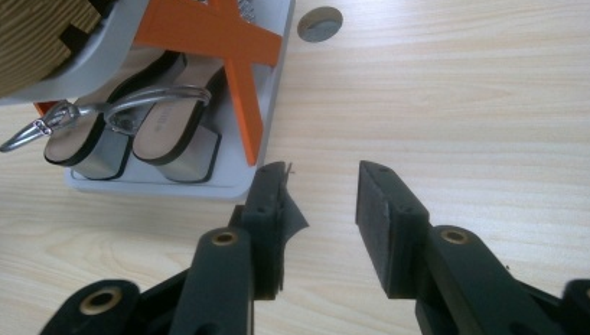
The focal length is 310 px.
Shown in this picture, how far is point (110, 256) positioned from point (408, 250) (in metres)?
0.336

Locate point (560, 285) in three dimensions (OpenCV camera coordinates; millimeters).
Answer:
(162, 72, 191)

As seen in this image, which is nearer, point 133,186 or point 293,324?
point 293,324

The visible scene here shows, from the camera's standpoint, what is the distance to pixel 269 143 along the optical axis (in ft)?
0.973

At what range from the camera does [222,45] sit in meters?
0.221

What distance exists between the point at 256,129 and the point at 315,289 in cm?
13.9

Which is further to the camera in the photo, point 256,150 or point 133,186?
point 133,186

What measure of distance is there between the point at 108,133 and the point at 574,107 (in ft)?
1.266

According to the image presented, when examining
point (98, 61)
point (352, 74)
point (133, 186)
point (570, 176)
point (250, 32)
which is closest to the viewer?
point (98, 61)

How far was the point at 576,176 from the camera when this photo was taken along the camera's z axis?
20.6 centimetres

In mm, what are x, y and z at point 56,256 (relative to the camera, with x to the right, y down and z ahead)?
(-266, 99, 348)

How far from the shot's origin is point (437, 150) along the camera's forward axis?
242 millimetres

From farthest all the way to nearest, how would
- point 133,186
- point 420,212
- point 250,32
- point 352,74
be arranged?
point 133,186 > point 352,74 > point 250,32 > point 420,212

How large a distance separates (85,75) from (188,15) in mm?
75

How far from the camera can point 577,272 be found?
0.625 feet

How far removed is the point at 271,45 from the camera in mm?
300

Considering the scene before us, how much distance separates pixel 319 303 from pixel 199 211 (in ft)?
0.463

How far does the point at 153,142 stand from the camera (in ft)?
0.857

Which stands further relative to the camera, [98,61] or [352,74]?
[352,74]

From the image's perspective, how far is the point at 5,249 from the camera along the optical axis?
380 mm

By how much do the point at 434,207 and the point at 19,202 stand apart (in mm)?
489

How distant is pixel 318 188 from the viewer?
26.6cm

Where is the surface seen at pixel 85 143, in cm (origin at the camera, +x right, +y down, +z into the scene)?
(-19.0, -2.2, 28.3)
